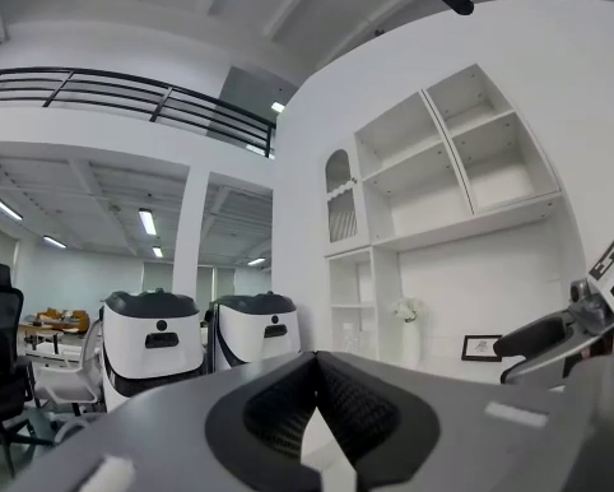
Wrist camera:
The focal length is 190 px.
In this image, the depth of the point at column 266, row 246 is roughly 5.32 m.
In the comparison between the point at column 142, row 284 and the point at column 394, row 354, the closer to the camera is the point at column 394, row 354.
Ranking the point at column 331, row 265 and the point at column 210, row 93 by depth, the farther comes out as the point at column 210, row 93.
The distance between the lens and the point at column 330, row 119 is 1.62 m.
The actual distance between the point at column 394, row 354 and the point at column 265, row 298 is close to 0.82 m.
